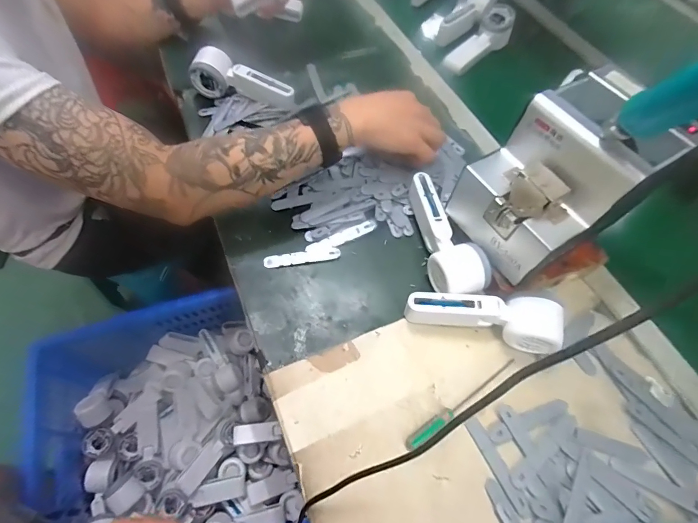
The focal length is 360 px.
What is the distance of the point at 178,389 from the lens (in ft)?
2.631

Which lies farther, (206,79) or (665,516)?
(206,79)

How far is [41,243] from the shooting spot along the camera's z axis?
570 millimetres

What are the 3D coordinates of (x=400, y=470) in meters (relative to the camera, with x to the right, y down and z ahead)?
(0.049, 0.201, 0.350)

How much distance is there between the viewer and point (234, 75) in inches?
21.67

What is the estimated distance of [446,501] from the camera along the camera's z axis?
0.341 metres

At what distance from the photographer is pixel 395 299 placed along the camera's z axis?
435mm

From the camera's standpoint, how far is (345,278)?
445 mm

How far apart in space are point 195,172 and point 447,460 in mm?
379

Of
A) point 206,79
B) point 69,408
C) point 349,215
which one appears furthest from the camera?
point 69,408

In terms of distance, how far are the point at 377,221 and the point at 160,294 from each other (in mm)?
559

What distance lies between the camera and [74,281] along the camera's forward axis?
1105mm

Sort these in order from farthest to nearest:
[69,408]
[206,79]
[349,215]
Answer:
1. [69,408]
2. [206,79]
3. [349,215]

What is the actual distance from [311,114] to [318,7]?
499 millimetres

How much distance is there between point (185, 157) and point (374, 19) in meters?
0.522

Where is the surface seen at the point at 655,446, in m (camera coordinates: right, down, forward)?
(0.309, 0.187, 0.365)

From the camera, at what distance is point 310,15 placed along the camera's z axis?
76.6 centimetres

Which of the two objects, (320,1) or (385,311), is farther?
(320,1)

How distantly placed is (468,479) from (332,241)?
0.968ft

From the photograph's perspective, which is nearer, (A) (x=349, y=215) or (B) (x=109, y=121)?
(B) (x=109, y=121)

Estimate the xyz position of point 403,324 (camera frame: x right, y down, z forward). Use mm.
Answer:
(64, 73, 421)

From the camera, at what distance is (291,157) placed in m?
0.396

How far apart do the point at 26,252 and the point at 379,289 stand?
21.91 inches
